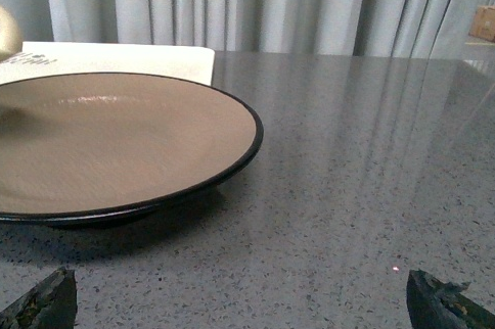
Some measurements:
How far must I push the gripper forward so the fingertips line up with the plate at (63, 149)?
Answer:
approx. 18.8 centimetres
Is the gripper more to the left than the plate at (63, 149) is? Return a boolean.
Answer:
false
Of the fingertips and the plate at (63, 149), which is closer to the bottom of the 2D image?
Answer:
the fingertips
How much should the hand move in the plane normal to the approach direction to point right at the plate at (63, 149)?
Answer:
10.5 centimetres to the left, then 5.0 centimetres down
